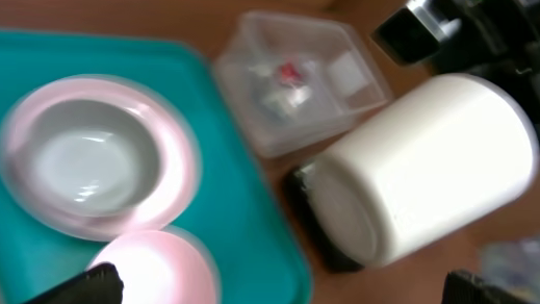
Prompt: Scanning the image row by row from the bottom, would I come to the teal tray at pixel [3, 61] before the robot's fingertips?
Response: no

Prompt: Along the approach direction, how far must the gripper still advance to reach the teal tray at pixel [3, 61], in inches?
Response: approximately 11.0 inches

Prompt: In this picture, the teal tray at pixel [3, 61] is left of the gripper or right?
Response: left

